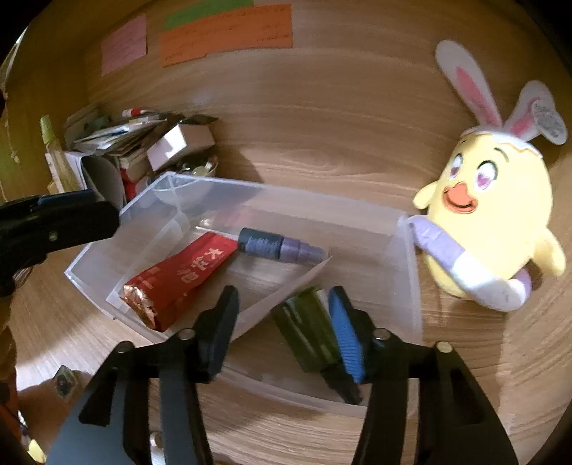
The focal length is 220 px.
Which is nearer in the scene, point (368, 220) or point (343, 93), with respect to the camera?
point (368, 220)

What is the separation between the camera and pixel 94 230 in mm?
78

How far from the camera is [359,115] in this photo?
0.225 meters

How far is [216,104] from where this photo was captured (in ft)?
0.858

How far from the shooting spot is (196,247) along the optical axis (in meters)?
0.234

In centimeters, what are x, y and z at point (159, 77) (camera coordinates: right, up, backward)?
(-19.4, 25.3, -24.1)

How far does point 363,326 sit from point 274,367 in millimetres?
104

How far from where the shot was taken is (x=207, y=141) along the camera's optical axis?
28.1cm

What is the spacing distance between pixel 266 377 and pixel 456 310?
0.206m

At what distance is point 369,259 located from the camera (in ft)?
0.720

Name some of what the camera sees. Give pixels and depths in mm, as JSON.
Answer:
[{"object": "dark green bottle", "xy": [309, 330], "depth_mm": 133}]

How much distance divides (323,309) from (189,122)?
10.77 inches

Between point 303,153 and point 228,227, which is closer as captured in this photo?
point 228,227

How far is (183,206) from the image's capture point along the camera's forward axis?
0.829ft

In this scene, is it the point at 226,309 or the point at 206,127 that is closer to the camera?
the point at 226,309

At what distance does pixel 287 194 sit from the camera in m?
0.196

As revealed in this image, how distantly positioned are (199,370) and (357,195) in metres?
0.289

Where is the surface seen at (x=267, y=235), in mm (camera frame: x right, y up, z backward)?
(-15, 3, -219)
